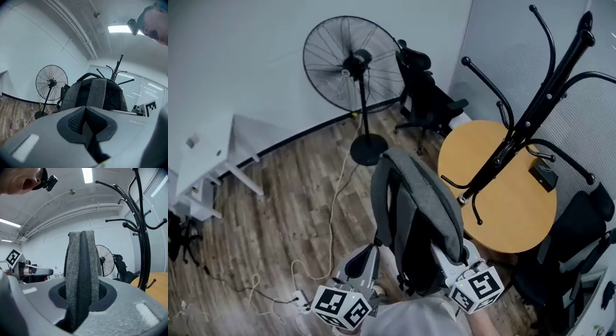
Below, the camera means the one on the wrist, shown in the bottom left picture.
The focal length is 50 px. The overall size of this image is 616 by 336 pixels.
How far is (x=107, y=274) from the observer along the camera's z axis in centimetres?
107.5

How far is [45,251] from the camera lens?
80.80 inches

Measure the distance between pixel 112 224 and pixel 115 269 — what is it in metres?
1.714

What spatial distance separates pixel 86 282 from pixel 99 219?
2185mm

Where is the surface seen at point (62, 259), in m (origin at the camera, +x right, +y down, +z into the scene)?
(-0.867, 0.301, 1.898)

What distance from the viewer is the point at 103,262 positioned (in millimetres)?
1112

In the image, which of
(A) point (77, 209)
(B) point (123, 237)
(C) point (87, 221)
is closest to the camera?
(A) point (77, 209)

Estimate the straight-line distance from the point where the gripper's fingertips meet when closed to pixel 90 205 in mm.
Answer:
1852

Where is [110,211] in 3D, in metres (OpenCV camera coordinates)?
(1.119, -1.721, 1.600)

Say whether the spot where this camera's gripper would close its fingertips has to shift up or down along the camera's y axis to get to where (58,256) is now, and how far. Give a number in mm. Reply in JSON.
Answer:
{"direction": "down", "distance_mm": 153}

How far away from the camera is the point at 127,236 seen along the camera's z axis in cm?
144.6

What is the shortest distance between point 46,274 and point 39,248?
9.906ft

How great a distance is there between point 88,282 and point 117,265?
54.14 inches

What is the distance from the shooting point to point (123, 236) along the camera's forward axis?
1488 millimetres

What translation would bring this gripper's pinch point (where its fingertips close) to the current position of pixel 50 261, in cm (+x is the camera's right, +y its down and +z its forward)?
(-148.8, 41.3, 188.2)

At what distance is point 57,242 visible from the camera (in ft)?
6.377

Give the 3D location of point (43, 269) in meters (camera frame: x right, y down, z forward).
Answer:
(-0.139, 0.061, 0.138)

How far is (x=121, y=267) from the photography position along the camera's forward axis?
91.2 centimetres

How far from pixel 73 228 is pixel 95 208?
43.35 inches

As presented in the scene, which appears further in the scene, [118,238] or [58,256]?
[58,256]

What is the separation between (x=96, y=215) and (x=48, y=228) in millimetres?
2320

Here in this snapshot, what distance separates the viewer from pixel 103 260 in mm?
1109

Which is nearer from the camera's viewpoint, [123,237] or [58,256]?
[123,237]

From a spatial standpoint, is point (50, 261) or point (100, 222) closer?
point (100, 222)

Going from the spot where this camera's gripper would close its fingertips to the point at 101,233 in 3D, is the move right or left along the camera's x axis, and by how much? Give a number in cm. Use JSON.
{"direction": "right", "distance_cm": 63.1}

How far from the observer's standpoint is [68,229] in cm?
188.0

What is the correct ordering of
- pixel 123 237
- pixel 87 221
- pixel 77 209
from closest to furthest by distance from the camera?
pixel 77 209
pixel 123 237
pixel 87 221
